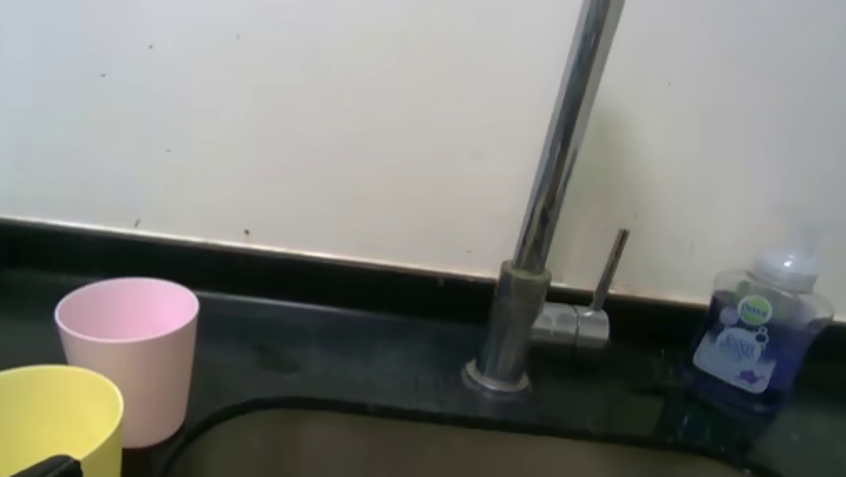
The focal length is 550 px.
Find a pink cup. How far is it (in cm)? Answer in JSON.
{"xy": [127, 317], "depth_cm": 34.7}
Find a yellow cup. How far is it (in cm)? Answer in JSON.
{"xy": [35, 412], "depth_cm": 25.7}
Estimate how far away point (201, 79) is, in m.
0.449
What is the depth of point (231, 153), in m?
0.474
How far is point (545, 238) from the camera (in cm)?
38.6
